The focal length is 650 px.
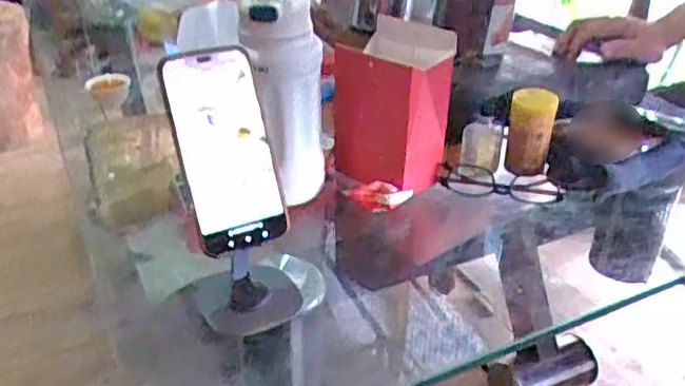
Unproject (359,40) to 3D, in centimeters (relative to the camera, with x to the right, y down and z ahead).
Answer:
(1.9, -16.9, 72.5)

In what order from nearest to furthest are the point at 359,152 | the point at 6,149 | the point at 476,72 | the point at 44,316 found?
1. the point at 476,72
2. the point at 359,152
3. the point at 44,316
4. the point at 6,149

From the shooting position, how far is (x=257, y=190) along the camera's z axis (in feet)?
1.728

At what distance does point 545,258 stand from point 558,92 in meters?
0.622

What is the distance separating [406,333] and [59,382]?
1.987 ft

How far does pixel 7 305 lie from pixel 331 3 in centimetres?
82.4

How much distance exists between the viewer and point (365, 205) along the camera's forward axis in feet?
2.241

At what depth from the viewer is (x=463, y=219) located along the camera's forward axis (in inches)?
28.89

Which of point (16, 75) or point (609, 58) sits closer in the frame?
point (609, 58)

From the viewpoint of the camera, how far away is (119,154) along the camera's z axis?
1125 millimetres

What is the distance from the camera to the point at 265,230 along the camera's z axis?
0.528 meters

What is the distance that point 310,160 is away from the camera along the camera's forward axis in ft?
2.264

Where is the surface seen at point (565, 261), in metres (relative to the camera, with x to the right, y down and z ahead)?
(0.428, 0.131, 1.254)

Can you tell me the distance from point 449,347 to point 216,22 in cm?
75.5

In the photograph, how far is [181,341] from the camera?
3.183ft

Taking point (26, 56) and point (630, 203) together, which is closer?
point (630, 203)

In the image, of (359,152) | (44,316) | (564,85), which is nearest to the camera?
(564,85)

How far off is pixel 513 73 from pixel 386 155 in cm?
18.2

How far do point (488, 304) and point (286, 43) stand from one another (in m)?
0.820

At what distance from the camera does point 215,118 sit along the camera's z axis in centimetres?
50.6

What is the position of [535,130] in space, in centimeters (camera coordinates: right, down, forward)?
(21.1, -6.8, 71.1)

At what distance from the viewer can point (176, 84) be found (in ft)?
1.606

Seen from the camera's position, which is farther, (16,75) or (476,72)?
(16,75)
